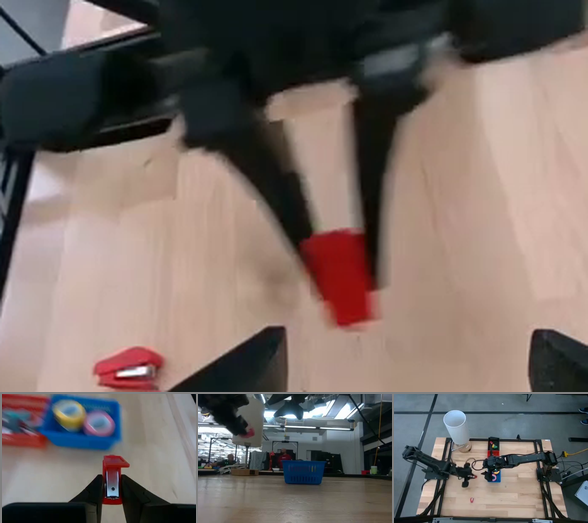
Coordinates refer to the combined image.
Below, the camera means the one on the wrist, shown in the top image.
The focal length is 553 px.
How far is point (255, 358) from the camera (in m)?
0.089
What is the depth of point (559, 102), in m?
0.383
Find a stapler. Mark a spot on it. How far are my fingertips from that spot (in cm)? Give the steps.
Where the fingertips would meet: at (414, 355), depth ~ 10.9 cm
Stapler: at (127, 365), depth ~ 34.2 cm
Ahead = object depth - fingertip depth = 34.2 - 10.9 = 23.3 cm
Right of the fingertips ~ -15.6 cm
Down from the fingertips ~ 4.7 cm
Distance = sqrt(ahead**2 + right**2 + down**2) = sqrt(23.3**2 + (-15.6)**2 + 4.7**2) = 28.4 cm
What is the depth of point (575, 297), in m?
0.318
